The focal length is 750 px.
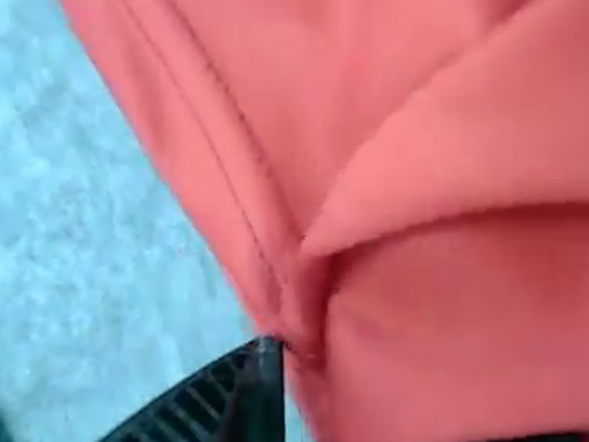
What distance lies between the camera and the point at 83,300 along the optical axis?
0.473 ft

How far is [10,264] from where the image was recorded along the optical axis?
147 millimetres

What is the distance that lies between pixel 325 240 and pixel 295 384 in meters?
0.027

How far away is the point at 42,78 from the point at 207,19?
1.39 inches

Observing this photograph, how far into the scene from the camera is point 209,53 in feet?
0.429

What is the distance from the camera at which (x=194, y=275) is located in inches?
5.43

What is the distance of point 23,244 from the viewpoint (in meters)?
0.146

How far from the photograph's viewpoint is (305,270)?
0.398ft

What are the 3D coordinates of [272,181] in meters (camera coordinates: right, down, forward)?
(-0.004, -0.007, 0.127)

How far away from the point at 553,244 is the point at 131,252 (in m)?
0.075

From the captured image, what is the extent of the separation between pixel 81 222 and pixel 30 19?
0.039m

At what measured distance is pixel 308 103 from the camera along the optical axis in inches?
4.99

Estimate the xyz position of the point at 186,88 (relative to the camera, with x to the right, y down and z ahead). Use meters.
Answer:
(-0.019, -0.023, 0.130)

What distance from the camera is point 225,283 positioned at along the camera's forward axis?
0.136m

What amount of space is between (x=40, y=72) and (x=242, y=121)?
0.139 feet

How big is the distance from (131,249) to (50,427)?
0.040 m

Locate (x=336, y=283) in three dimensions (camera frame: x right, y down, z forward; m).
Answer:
(0.007, 0.010, 0.123)

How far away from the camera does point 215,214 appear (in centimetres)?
13.0
